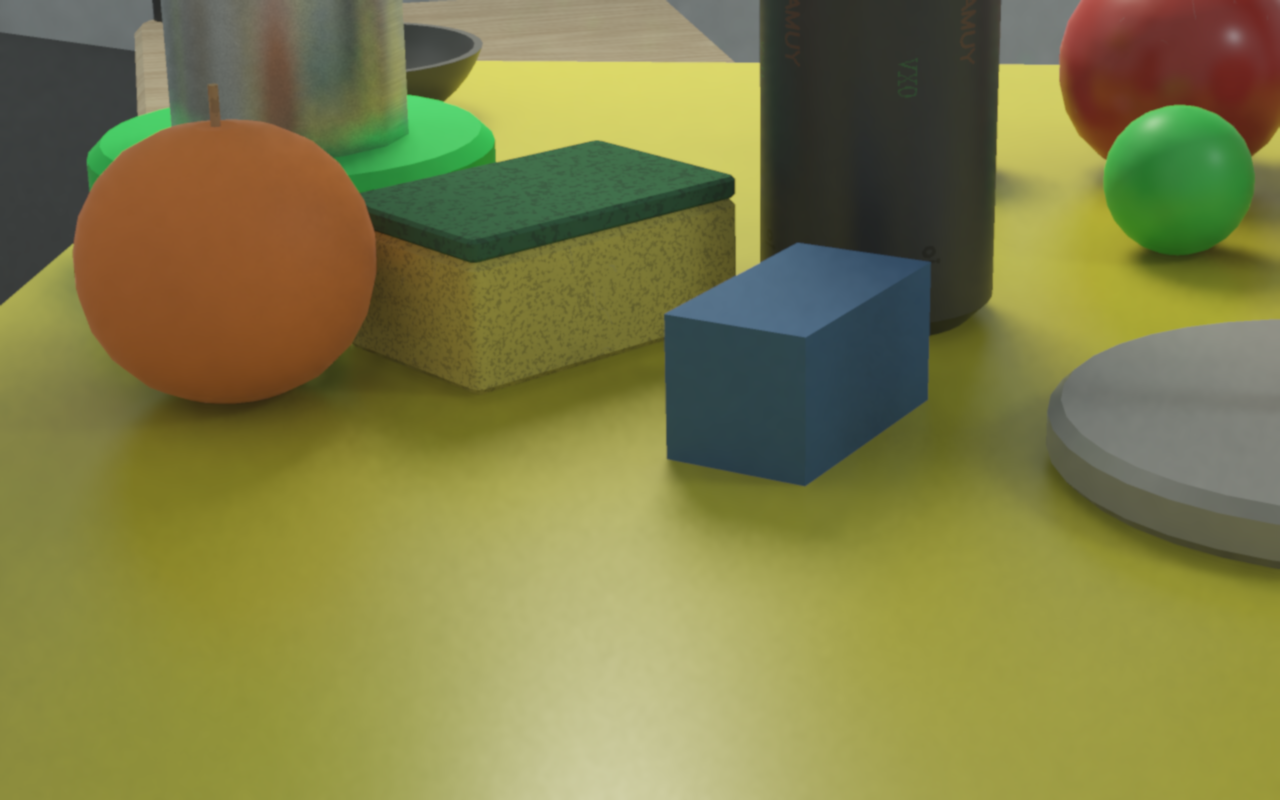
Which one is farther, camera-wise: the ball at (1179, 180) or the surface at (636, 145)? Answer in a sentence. That would be the surface at (636, 145).
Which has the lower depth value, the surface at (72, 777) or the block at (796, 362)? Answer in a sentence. That would be the surface at (72, 777).
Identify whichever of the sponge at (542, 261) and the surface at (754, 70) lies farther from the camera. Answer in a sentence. The surface at (754, 70) is more distant.
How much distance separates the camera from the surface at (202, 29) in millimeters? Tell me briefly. Roughly 708 millimetres.
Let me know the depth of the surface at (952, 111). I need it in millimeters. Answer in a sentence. I'd estimate 643 millimetres.
